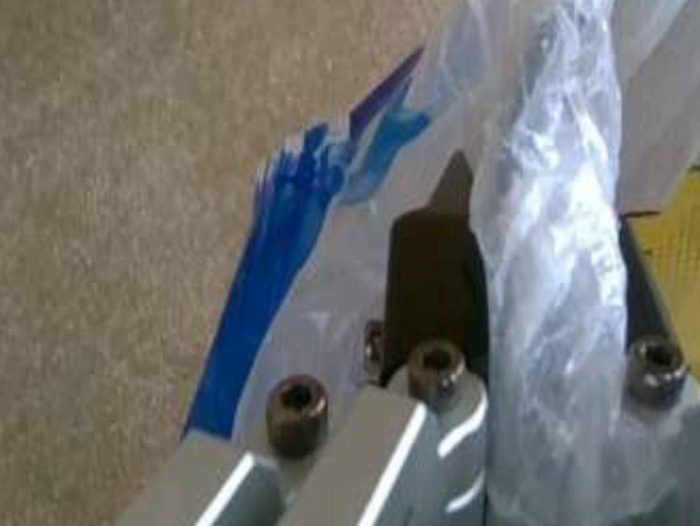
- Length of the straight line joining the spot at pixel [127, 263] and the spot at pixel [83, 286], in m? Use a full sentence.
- The distance from the spot at pixel [127, 263] to the spot at pixel [83, 286] is 0.028 m.
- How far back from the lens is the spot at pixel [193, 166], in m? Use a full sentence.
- The distance from the camera to the spot at pixel [193, 166] comes out to 0.503 m.
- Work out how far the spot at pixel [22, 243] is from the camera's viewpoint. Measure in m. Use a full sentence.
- Looking through the camera, the spot at pixel [22, 243] is about 0.450 m away.
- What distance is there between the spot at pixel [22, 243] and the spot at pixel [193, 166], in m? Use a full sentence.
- The real-world distance between the spot at pixel [22, 243] and the spot at pixel [193, 166] is approximately 0.112 m.
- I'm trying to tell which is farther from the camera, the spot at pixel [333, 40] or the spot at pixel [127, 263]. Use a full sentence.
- Looking at the spot at pixel [333, 40] and the spot at pixel [127, 263], the one further back is the spot at pixel [333, 40].
